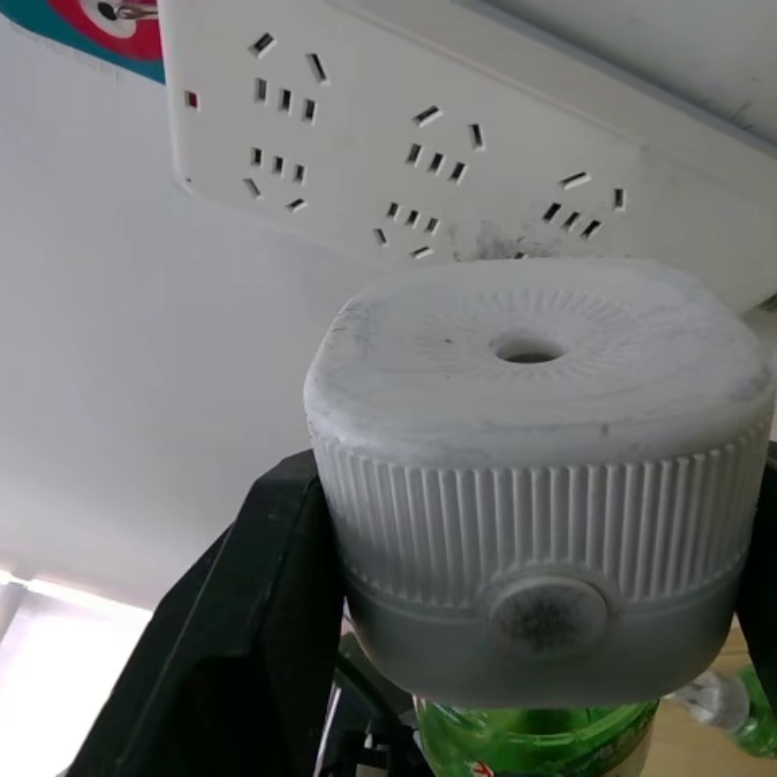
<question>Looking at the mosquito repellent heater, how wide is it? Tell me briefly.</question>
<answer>About 5.1 centimeters, judging by the image.</answer>
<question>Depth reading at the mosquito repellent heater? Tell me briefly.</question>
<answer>6.4 centimeters.</answer>
